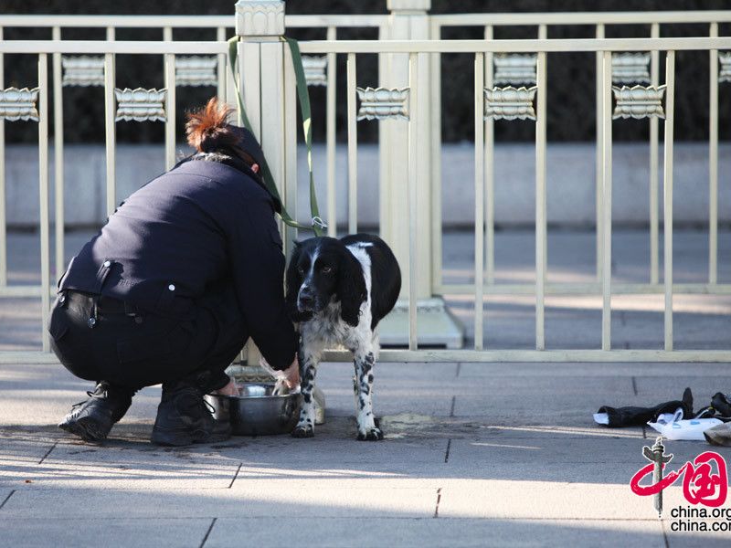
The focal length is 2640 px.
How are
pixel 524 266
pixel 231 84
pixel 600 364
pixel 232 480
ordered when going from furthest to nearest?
pixel 524 266, pixel 600 364, pixel 231 84, pixel 232 480

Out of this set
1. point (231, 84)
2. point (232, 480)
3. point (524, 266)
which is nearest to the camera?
point (232, 480)

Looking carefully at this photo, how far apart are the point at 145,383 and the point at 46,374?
115 inches

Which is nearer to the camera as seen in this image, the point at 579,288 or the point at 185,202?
the point at 185,202

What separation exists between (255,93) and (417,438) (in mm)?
1543

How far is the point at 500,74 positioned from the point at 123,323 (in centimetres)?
588

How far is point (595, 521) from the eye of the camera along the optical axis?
314 inches

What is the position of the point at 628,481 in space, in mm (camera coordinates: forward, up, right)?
(8820, -694, 877)

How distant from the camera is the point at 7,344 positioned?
46.1 ft

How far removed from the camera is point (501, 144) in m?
23.2

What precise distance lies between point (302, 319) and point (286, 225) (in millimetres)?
1156

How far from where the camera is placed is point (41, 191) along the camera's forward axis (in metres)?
10.5

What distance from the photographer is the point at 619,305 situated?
1626 centimetres

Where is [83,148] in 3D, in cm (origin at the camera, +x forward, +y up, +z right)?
(2280, 108, -243)

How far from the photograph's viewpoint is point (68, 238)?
21.8 meters

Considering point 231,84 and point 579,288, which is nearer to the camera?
point 231,84

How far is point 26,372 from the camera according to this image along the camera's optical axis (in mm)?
12923

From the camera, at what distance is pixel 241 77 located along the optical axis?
10.6m

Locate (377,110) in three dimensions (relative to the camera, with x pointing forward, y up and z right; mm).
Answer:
(10539, 654, 49)

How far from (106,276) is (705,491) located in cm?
248

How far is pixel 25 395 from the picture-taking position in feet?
38.8

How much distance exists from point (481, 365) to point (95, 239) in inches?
148

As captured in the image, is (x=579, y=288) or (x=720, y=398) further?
(x=579, y=288)
